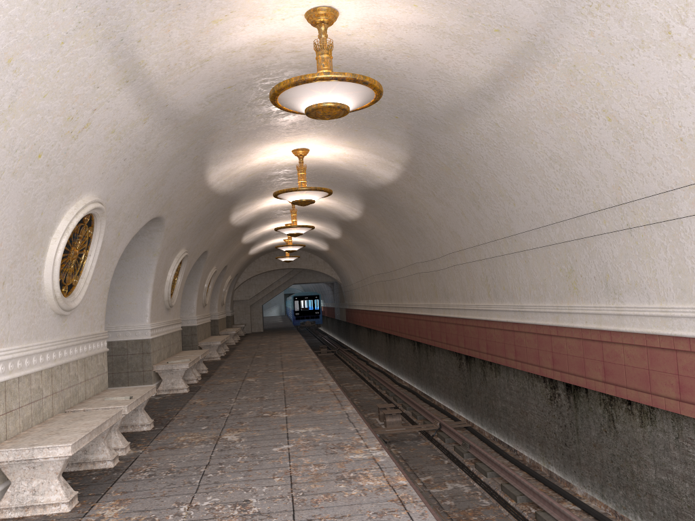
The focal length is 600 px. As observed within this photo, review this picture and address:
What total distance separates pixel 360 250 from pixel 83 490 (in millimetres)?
14868

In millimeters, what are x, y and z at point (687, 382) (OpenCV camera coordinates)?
(2872, 1036, 5088)

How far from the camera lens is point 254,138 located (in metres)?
8.86

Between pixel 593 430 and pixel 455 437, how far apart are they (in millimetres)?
3293

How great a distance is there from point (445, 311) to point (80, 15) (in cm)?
950

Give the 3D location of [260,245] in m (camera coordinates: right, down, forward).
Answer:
(-3.48, -0.59, 24.23)

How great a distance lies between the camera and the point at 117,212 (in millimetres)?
7068

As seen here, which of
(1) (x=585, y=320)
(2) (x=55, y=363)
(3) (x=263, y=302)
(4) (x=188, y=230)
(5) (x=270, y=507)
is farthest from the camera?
(3) (x=263, y=302)

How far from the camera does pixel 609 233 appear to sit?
593 centimetres

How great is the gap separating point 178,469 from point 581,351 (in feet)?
14.8

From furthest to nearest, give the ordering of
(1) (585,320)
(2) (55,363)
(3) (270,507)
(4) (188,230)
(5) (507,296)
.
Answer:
(4) (188,230) → (5) (507,296) → (1) (585,320) → (2) (55,363) → (3) (270,507)

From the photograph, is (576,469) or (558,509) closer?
(558,509)

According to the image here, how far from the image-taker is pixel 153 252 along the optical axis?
1006 centimetres

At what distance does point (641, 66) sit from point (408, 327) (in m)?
12.0

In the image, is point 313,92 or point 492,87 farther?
point 492,87

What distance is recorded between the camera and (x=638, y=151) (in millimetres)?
5023

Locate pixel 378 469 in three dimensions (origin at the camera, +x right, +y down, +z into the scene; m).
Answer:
(0.26, 1.77, 5.10)

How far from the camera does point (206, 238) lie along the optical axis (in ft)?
45.3

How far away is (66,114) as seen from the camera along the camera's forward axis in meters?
4.66

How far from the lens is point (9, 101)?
389cm

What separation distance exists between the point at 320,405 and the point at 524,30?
18.1 ft

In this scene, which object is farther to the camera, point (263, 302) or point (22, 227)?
point (263, 302)

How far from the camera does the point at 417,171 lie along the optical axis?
963cm
